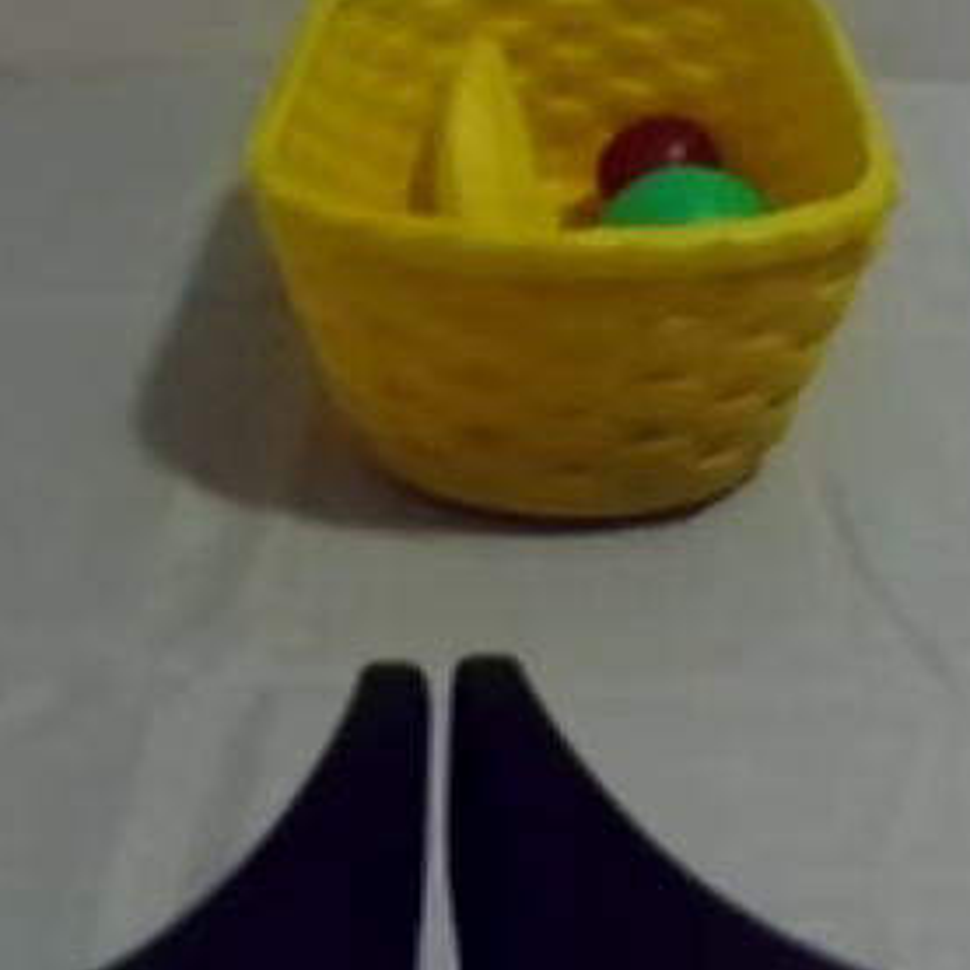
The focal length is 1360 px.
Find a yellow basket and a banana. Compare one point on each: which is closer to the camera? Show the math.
Yellow basket: at (579, 351), depth ≈ 34.8 cm
Banana: at (481, 134), depth ≈ 51.5 cm
Depths: 34.8 < 51.5
Closer to the camera: yellow basket
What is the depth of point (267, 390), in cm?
46.4
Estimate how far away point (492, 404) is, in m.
0.365
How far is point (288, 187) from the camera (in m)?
0.354
